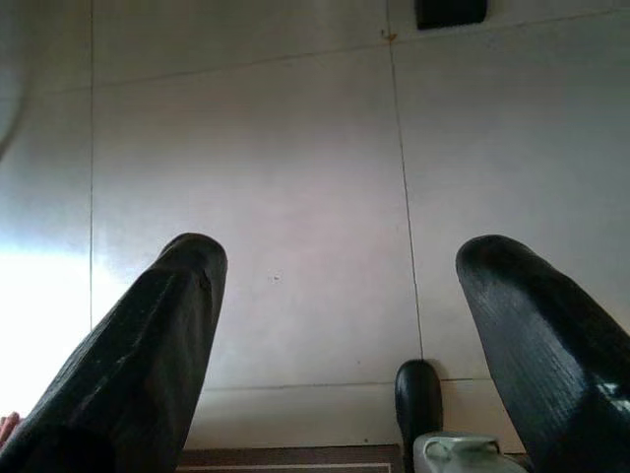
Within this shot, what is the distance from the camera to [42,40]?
2.718 feet

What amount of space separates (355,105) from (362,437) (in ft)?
1.76

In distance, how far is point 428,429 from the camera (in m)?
0.58

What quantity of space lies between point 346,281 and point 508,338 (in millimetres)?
579

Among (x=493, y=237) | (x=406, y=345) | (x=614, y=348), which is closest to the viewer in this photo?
(x=614, y=348)

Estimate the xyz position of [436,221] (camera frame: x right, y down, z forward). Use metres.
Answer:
(0.188, -0.024, 0.644)

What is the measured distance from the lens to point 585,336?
6.1 cm

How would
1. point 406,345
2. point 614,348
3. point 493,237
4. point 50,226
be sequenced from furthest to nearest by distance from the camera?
point 50,226 → point 406,345 → point 493,237 → point 614,348

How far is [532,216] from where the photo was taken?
626 mm

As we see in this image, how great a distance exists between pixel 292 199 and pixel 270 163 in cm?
7.6

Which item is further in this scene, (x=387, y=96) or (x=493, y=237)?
(x=387, y=96)

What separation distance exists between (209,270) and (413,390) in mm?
584

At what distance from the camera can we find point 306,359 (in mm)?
651

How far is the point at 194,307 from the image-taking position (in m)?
0.08

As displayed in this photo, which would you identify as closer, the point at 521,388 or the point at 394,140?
the point at 521,388

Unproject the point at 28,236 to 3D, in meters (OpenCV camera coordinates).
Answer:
(-0.542, 0.001, 0.745)

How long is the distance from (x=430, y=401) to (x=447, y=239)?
0.25m

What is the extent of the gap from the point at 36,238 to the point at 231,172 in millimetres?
391

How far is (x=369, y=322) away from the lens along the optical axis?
64.5cm

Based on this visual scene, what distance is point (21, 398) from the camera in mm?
712

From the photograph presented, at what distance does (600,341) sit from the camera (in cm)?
6.0

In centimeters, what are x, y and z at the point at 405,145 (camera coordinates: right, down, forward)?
(14.1, -15.0, 66.2)

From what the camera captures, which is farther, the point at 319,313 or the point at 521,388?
the point at 319,313
